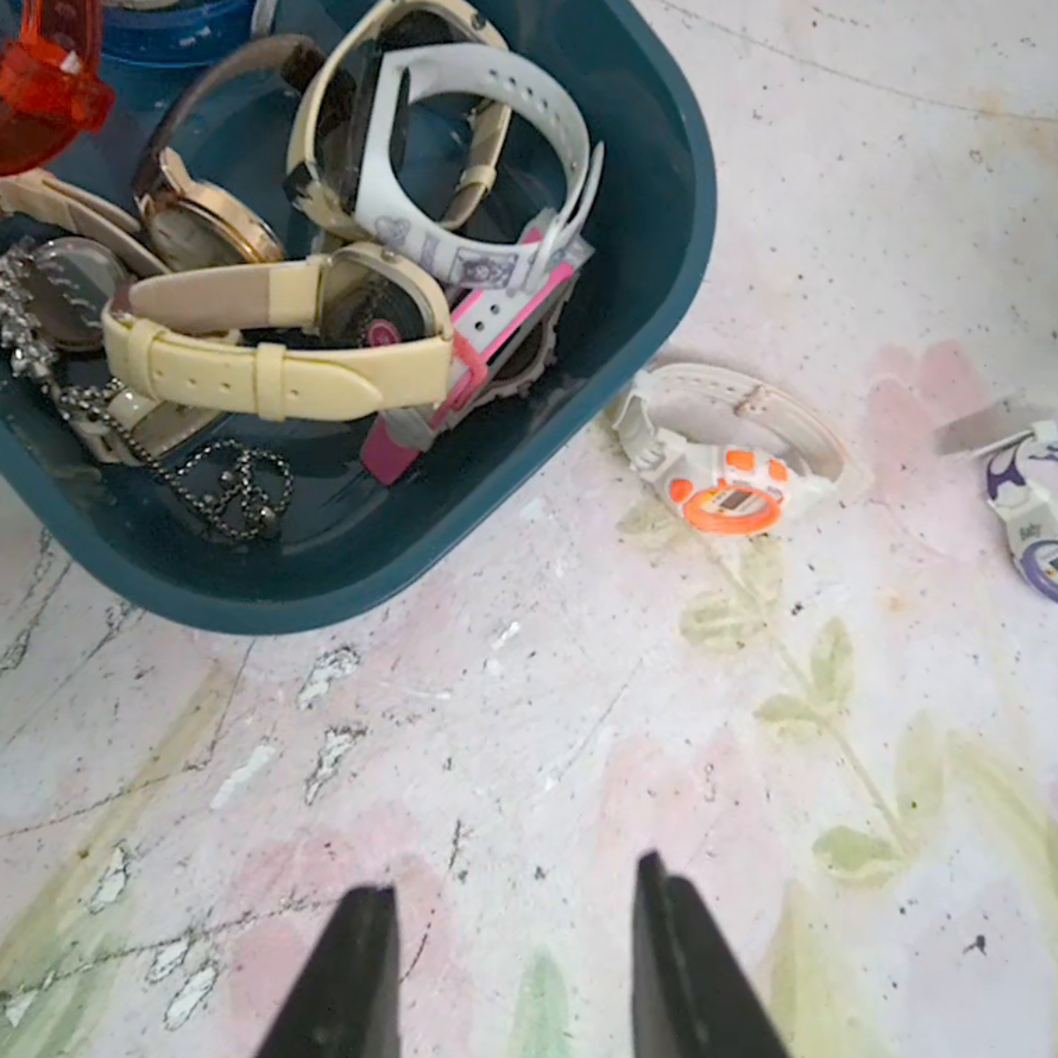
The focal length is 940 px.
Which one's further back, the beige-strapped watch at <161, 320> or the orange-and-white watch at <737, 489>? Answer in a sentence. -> Seen from the camera, of the beige-strapped watch at <161, 320> and the orange-and-white watch at <737, 489> the further one is the orange-and-white watch.
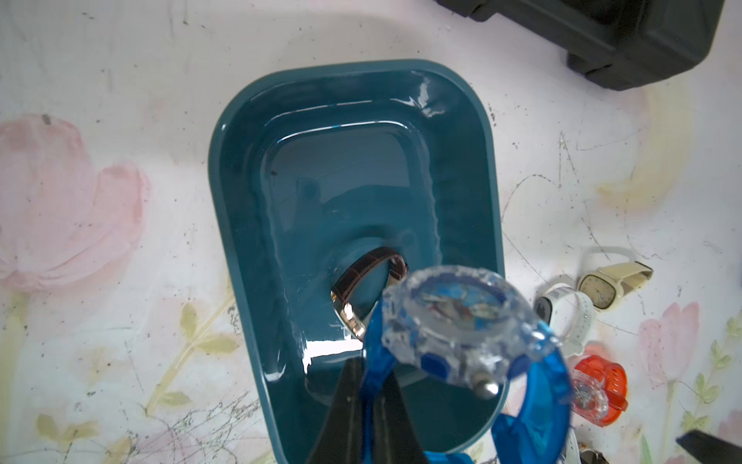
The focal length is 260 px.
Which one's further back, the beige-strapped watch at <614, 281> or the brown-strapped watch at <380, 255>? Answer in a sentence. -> Seen from the camera, of the beige-strapped watch at <614, 281> and the brown-strapped watch at <380, 255> the further one is the beige-strapped watch.
